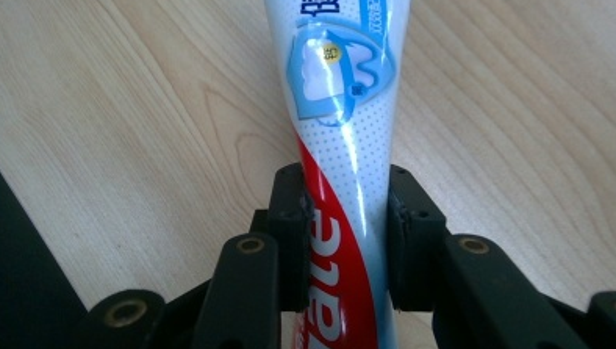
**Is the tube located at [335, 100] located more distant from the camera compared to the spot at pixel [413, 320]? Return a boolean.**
false

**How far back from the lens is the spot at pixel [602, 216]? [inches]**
Looks like 5.8 in.

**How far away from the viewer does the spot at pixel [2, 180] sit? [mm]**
Approximately 159 mm.

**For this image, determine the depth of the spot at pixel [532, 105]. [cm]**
Depth: 15.6 cm.

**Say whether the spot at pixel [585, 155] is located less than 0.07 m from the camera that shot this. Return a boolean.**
false

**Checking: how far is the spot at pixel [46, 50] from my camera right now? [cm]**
16.8 cm.

